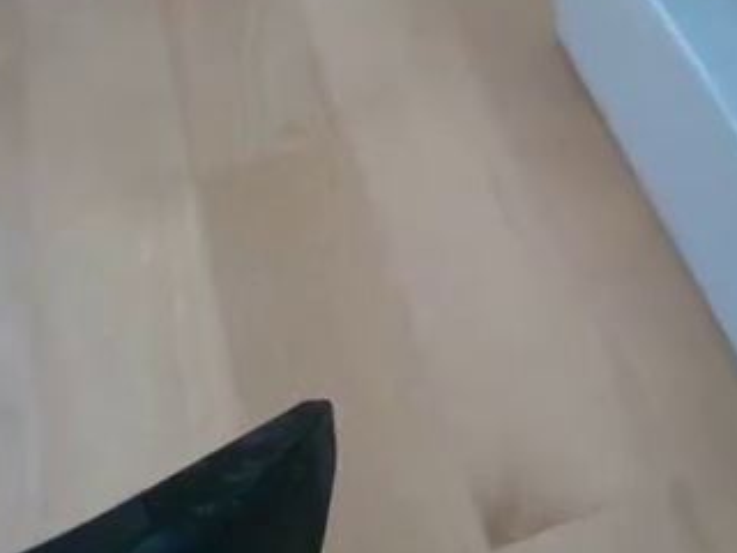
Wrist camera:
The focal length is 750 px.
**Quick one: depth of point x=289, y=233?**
approx. 21.7 cm

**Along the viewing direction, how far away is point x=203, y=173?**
approx. 23.4 cm

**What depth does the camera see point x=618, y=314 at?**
approx. 18.9 cm

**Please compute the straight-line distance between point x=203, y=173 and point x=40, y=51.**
approx. 8.3 cm

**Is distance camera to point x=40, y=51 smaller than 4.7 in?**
no

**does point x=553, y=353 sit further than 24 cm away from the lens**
no

